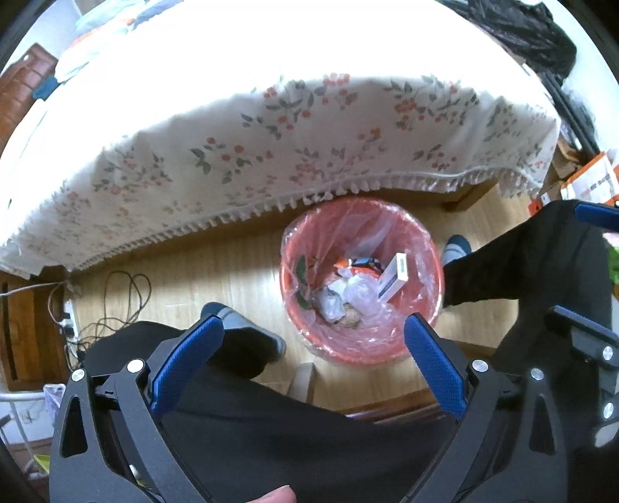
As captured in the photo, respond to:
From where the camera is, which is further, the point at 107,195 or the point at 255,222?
the point at 255,222

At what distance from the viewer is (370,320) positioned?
0.576 metres

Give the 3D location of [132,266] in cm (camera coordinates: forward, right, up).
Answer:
(73.8, -67.1, -5.2)

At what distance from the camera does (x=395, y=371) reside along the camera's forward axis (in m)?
0.612

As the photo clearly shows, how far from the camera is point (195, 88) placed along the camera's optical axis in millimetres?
201

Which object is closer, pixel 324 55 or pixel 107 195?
pixel 324 55

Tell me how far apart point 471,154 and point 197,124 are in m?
0.408

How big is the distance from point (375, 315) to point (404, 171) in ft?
1.188

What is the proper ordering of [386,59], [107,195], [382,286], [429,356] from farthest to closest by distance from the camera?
1. [382,286]
2. [107,195]
3. [386,59]
4. [429,356]

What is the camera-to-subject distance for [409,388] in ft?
1.944

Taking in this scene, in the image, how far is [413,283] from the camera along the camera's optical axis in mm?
457

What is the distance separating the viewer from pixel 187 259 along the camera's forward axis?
73.3 centimetres

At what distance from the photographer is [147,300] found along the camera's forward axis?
70.5 cm

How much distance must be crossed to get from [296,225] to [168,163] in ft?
0.807

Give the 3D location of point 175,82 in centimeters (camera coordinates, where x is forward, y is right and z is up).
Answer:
(21.0, -16.8, 21.7)

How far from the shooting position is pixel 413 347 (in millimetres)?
96

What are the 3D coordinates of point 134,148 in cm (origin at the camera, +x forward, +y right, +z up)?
(22.0, -21.7, 13.0)

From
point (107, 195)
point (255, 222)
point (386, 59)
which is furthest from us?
point (255, 222)

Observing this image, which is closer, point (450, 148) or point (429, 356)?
point (429, 356)

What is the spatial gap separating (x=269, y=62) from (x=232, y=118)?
0.079m

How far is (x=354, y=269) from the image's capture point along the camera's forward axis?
24.37 inches

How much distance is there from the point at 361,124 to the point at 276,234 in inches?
20.35

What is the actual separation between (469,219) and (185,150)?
2.850ft
